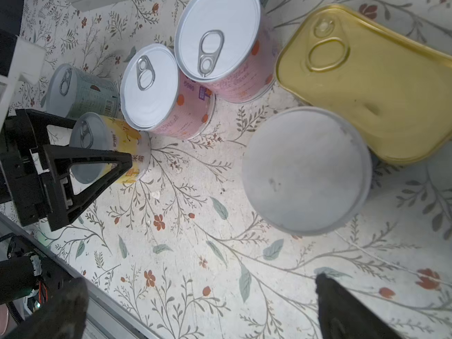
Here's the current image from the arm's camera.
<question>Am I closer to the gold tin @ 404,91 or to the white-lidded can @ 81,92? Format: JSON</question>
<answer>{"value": "gold tin"}</answer>
